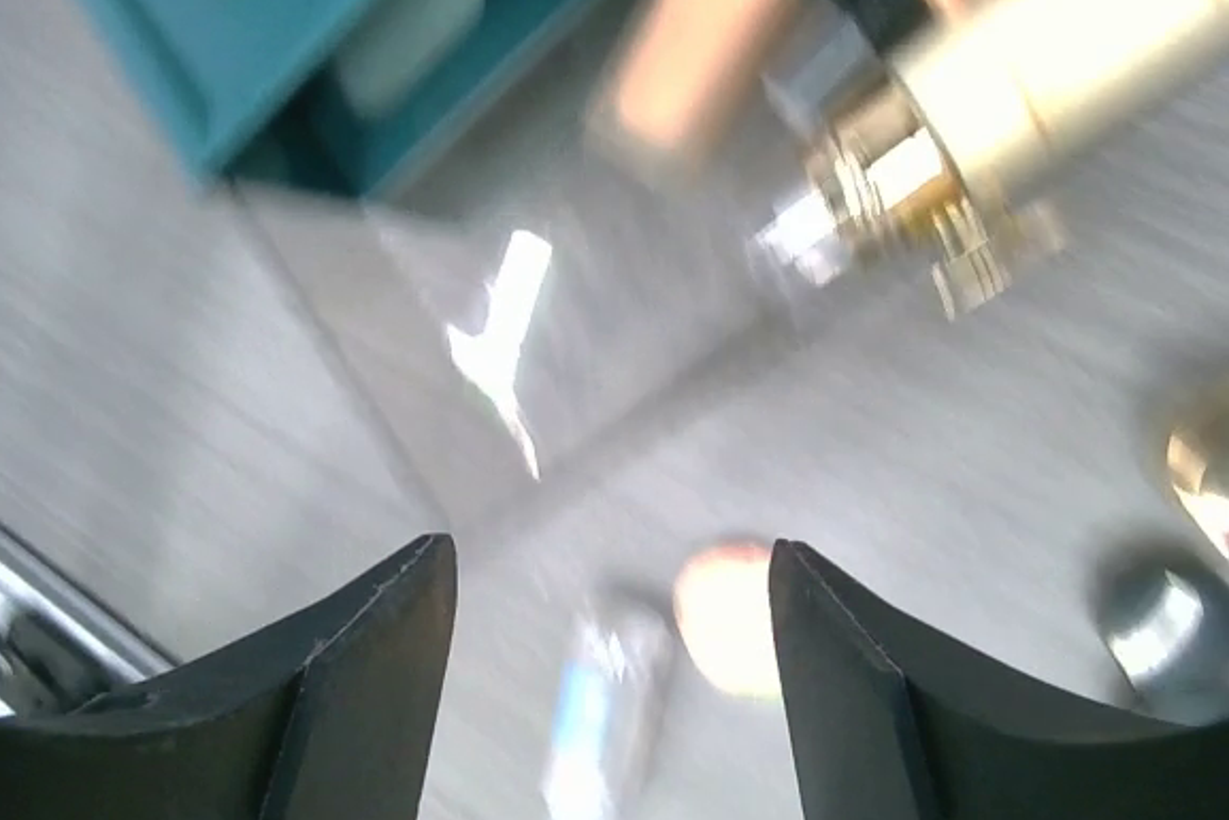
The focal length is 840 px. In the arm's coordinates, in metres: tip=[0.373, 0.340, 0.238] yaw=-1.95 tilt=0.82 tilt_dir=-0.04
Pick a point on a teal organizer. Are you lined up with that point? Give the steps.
Teal organizer: pixel (224, 33)
Where the gripper would land if lowered straight down: (789, 443)
Gap right in the image ≈ -0.136 m
Gap up in the image ≈ 0.125 m
Image right, in the arm's axes = (cos(yaw), sin(yaw)) = (cos(-1.95), sin(-1.95)) = (-0.370, -0.929)
Image up, in the arm's axes = (-sin(yaw), cos(yaw)) = (0.929, -0.370)
Move = gap right × image right + gap up × image up = -0.136 × (-0.370, -0.929) + 0.125 × (0.929, -0.370) = (0.166, 0.080) m
Target = tip + move = (0.373, 0.340) + (0.166, 0.080) = (0.539, 0.420) m
Length of the move = √(0.166² + 0.080²) = 0.184 m
Lined up (within 0.02 m)? 0.184 ≥ 0.02, so no
